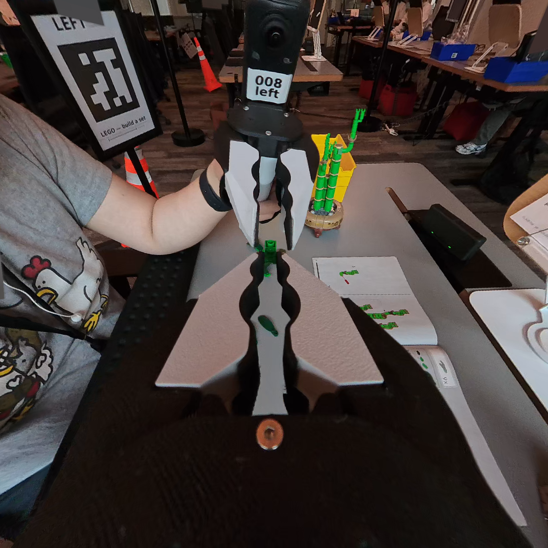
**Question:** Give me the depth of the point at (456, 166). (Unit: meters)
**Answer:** 2.285

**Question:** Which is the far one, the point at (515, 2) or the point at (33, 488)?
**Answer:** point at (515, 2)

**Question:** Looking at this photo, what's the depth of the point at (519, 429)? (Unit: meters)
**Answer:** 0.289

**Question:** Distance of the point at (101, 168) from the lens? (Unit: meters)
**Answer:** 0.356

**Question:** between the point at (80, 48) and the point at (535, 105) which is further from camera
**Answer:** point at (535, 105)

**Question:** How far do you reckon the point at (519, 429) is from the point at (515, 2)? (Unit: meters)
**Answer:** 2.563

